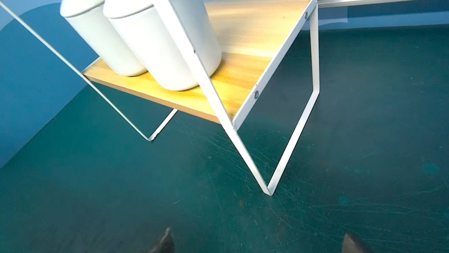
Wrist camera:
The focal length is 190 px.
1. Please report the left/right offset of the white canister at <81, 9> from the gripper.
left 17.0 centimeters
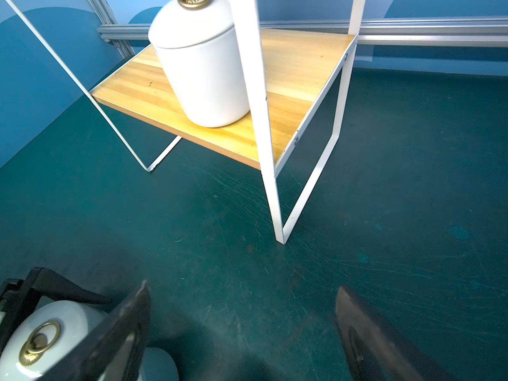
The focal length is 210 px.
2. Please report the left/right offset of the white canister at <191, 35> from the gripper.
left 3.3 centimeters
